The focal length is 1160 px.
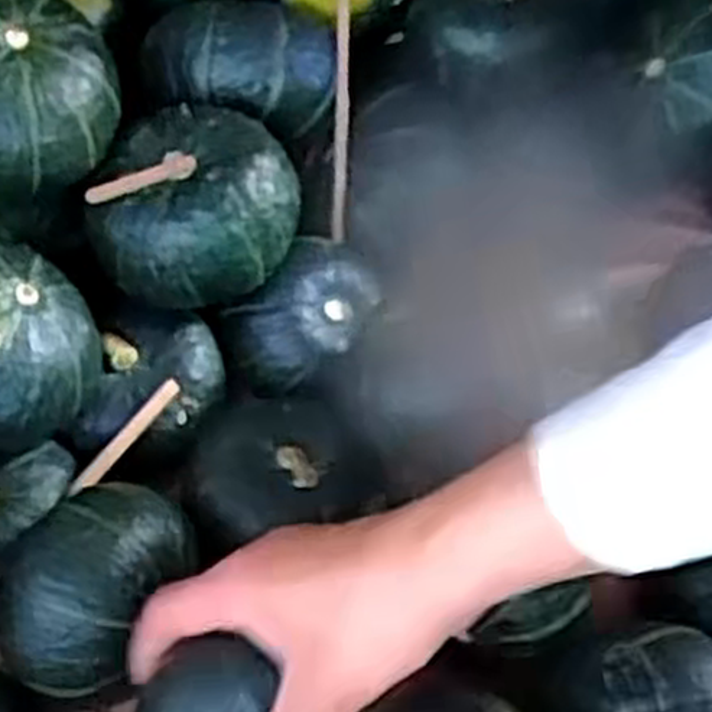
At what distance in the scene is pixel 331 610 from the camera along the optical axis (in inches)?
15.20

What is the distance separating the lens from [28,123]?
486mm

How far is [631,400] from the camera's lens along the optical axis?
1.181 feet

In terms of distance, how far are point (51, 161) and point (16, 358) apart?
91 mm

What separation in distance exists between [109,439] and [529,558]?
0.747 feet

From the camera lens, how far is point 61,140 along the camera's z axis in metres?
0.494

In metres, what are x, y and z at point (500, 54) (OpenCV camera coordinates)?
(0.068, -0.146, 0.606)

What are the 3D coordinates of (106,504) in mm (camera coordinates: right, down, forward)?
(-104, 61, 467)

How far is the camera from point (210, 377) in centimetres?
54.8

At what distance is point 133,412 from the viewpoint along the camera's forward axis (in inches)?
20.73

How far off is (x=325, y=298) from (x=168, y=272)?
8.4 cm

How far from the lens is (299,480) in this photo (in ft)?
1.655

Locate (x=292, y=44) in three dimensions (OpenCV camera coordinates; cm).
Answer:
(-3.2, -14.5, 56.6)

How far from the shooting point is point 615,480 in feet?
1.172

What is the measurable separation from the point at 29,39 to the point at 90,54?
2.7 centimetres

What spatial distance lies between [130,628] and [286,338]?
17.0 centimetres

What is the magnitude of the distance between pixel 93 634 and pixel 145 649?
24 mm

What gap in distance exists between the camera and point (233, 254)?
51.9 centimetres
